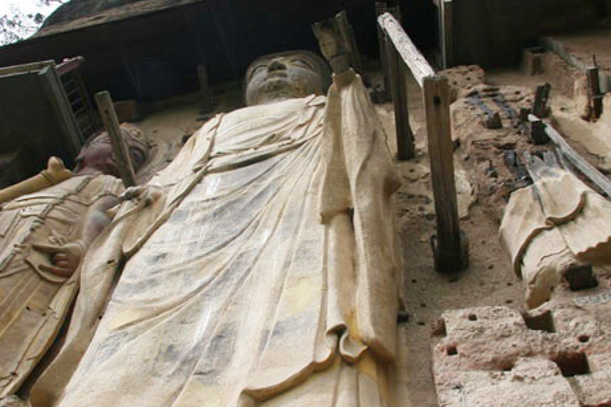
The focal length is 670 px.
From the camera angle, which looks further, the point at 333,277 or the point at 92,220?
the point at 92,220

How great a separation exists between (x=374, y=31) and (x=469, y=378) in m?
7.75

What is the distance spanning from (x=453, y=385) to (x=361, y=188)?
5.10ft

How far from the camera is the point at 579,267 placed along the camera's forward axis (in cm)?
308

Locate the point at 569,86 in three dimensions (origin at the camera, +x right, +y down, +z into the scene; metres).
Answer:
(2.72, -1.20, 6.91)

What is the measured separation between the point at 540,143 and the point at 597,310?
2.63 m

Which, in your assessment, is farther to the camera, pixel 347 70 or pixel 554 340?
pixel 347 70

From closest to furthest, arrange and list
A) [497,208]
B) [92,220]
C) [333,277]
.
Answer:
[333,277], [497,208], [92,220]

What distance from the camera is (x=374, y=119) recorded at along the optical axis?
15.1ft

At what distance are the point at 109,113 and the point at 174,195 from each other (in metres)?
1.84

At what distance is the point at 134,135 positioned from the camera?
26.0 feet

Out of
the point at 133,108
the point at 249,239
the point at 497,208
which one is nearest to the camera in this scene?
the point at 249,239

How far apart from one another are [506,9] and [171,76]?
493cm

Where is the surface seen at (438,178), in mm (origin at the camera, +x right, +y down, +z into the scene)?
(780, -147, 3929)

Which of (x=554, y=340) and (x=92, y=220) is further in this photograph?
(x=92, y=220)

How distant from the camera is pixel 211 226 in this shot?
159 inches

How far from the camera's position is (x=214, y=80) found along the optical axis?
10.2 metres

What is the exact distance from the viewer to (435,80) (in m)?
3.71

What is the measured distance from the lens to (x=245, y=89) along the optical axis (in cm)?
757

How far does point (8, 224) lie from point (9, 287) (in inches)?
31.1

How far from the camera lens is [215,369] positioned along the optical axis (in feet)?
9.43

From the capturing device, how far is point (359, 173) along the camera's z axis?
388 centimetres

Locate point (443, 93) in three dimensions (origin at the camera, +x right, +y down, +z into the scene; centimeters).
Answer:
(77, -61, 374)
